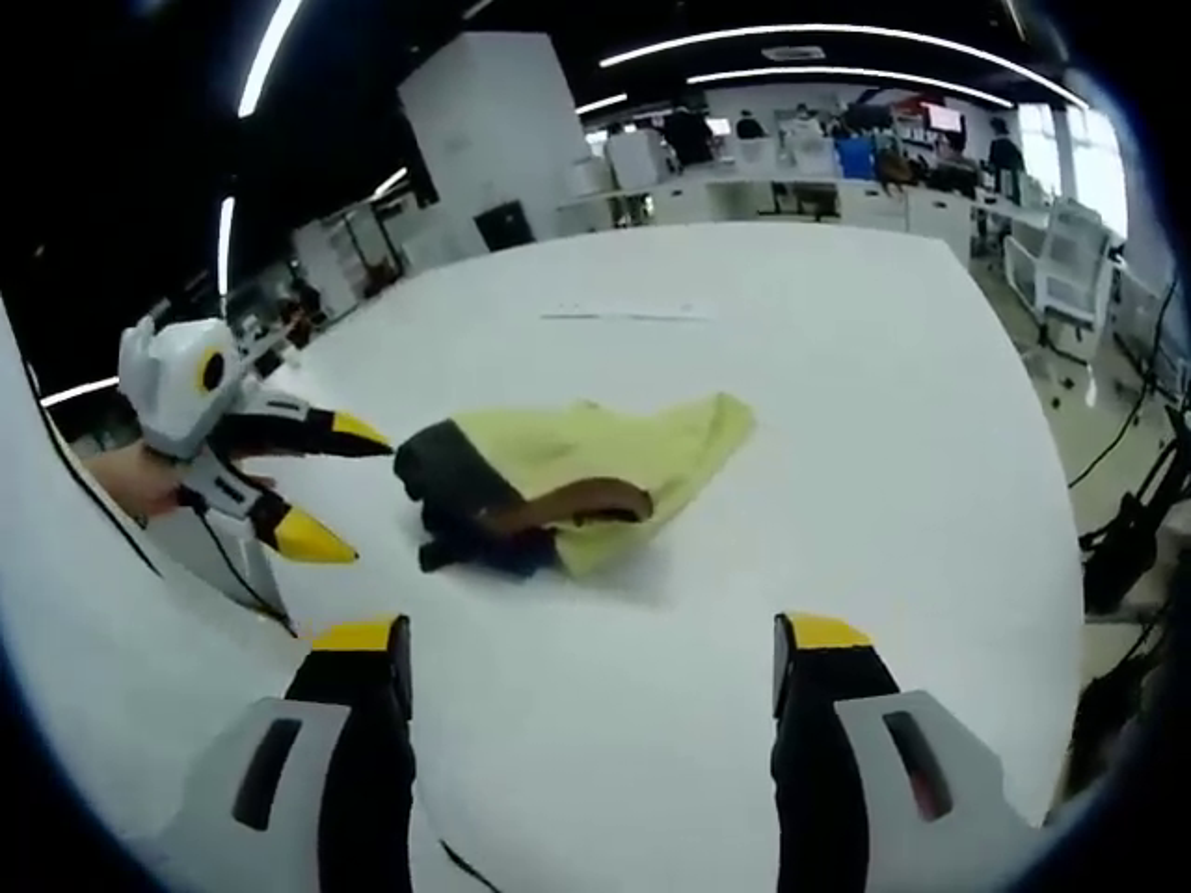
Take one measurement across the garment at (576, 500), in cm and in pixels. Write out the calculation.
Physical size ≈ 12.1 cm
Opposite edges: (571, 406), (581, 574)
Size in the image = √((581 − 571)² + (574 − 406)²) = 168 px
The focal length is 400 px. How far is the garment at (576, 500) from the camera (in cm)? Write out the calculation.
Depth = focal length × physical size ÷ size in the image = 400 × 12.1 ÷ 168 = 28.8 cm
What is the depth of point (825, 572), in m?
0.202
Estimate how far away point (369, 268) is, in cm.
482.3
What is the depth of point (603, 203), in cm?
299.3
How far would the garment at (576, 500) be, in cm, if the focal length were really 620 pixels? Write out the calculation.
Depth = focal length × physical size ÷ size in the image = 620 × 12.1 ÷ 168 = 44.7 cm
